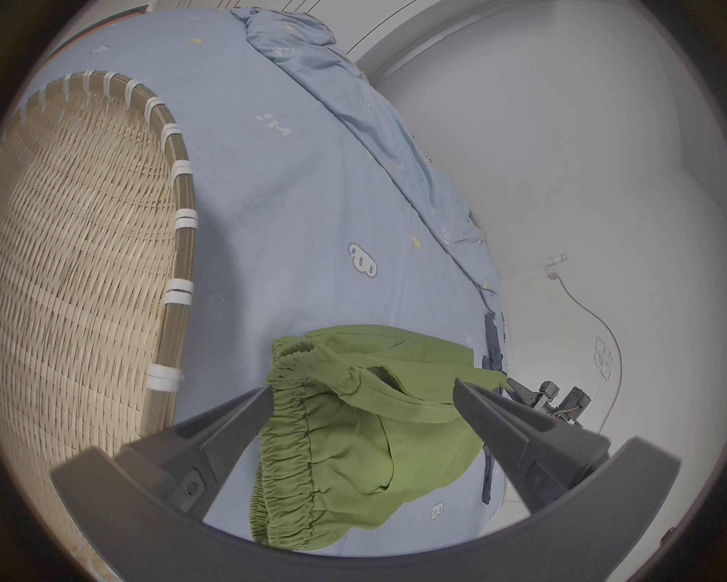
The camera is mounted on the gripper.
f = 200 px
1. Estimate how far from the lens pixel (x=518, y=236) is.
I'd estimate 1301 mm.
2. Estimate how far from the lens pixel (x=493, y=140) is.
I'd estimate 965 mm.
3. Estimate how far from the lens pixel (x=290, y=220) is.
I'd estimate 186 mm.
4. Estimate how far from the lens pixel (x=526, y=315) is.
I'd estimate 985 mm.
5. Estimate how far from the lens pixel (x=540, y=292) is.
I'd estimate 978 mm.
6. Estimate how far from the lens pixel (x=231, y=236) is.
I'd estimate 138 mm.
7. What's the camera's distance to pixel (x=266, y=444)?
106 mm.
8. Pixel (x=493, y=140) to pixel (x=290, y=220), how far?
About 1560 mm.
